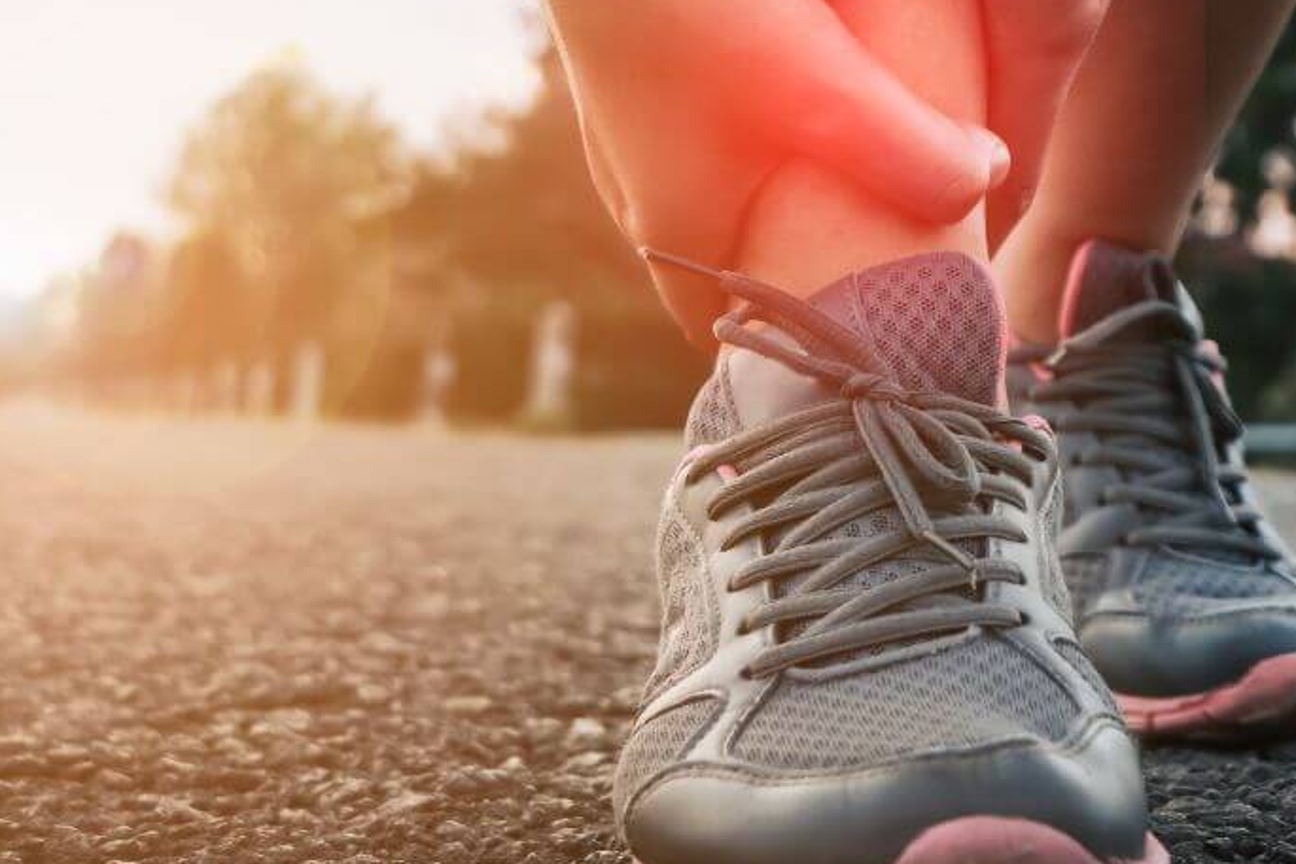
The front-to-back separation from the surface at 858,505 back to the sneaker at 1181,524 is 12.3 cm.
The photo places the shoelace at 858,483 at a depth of 56.4 cm.
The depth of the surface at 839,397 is 57.0 cm.
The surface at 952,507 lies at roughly 56.5 cm from the camera.
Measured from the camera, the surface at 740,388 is 57.7 cm away.
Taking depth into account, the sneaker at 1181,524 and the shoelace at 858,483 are 16.5 cm apart.
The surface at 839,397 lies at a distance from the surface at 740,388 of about 2.7 cm.
